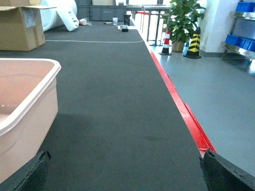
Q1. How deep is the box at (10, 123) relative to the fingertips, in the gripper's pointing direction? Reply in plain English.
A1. Depth-wise, along the approach, the box at (10, 123) lies in front of the fingers by 130 millimetres.

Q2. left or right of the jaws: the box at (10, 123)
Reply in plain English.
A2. The side of the gripper that the box at (10, 123) is on is the left.

